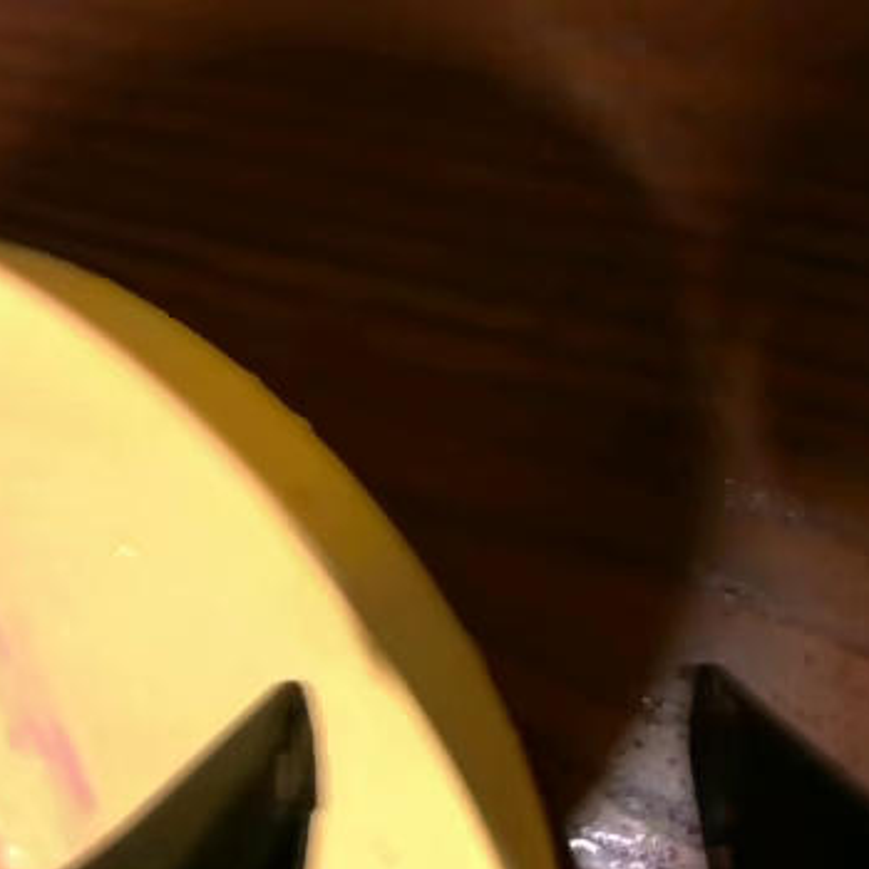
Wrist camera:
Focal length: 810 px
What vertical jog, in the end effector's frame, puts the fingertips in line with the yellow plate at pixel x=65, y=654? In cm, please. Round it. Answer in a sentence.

For the arm to point straight at the yellow plate at pixel x=65, y=654, its up/down shift in the gripper's own frame is 4 cm down.

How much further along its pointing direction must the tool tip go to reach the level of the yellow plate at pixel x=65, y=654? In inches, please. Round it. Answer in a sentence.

The along-axis distance from the fingertips to the yellow plate at pixel x=65, y=654 works out to 2 in.

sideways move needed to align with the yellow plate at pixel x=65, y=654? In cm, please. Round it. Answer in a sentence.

The left/right displacement of the yellow plate at pixel x=65, y=654 relative to the tool tip is 8 cm left.

